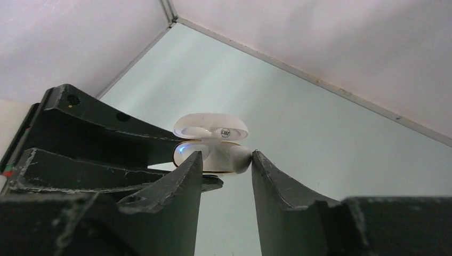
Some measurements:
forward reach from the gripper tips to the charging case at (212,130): 0.016 m
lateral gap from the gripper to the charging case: left 0.010 m
